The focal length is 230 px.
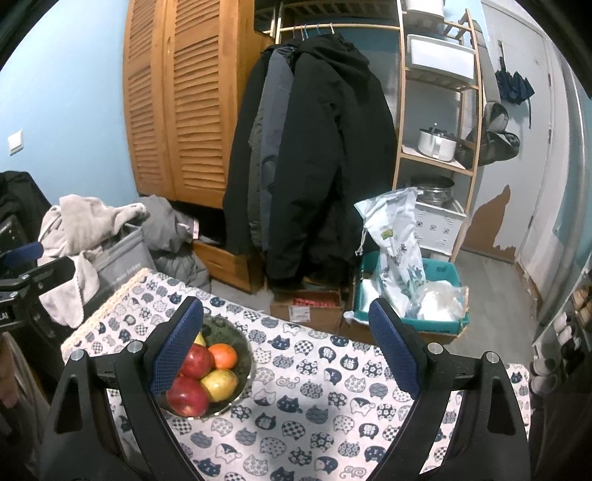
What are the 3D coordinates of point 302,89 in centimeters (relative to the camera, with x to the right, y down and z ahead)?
(4.1, -39.0, 50.3)

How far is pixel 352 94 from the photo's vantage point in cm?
54.3

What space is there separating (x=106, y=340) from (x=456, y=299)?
3.078 feet

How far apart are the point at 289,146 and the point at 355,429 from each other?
0.647 metres

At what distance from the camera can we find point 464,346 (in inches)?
28.80

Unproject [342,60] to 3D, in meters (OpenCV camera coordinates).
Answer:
(0.161, -0.515, 0.496)

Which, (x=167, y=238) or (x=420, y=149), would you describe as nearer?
(x=420, y=149)

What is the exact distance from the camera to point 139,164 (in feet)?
3.207

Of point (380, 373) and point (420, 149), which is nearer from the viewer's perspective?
point (380, 373)

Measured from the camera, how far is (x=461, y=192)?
82.0cm

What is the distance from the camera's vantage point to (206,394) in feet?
0.955

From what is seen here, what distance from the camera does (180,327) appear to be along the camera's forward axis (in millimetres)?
83

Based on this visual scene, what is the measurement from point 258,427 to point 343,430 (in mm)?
147

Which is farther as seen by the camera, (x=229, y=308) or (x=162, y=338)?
(x=229, y=308)

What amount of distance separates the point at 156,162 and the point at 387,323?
111.9 cm

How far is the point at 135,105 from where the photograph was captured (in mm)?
794

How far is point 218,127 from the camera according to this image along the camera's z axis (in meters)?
0.691
